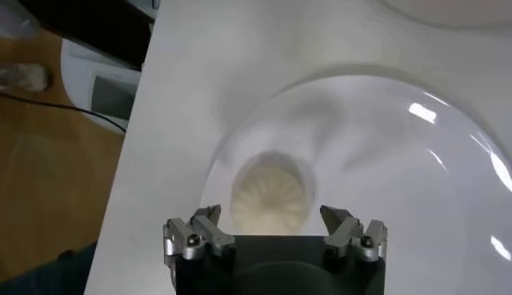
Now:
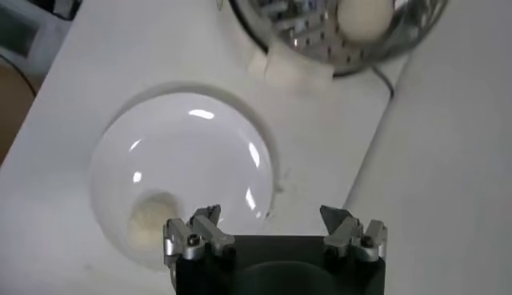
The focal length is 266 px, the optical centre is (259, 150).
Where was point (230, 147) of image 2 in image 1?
[412, 151]
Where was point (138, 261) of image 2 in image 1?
out of view
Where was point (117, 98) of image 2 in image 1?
[220, 114]
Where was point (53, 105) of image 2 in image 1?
[144, 144]
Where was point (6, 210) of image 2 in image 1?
out of view
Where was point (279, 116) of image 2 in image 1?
[491, 78]
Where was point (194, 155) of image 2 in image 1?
[352, 177]
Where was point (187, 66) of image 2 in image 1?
[310, 40]
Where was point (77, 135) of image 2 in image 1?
[178, 180]
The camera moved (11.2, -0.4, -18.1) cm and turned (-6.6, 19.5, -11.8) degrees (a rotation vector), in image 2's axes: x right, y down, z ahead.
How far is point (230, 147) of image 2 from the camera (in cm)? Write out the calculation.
Match in image 1: (412, 151)
Lens distortion: small
Without the rotation = (412, 151) rotated by (6.6, -19.5, 11.8) degrees = (308, 141)
Disparity in x = 308 − 230 = 78 px
Pixels from centre = 308 − 259 = 49 px
Depth = (focal length × move right − pixels from centre × move ahead) ÷ disparity = (266 × 11.2 − 49 × (-18.1)) ÷ 78 = (2979.2 − (-886.9)) ÷ 78 = 3866.1 ÷ 78 = 49.6 cm
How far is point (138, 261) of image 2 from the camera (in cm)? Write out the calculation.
Match in image 1: out of view, so can't triangulate
Depth by eye ≈ 45.4 cm
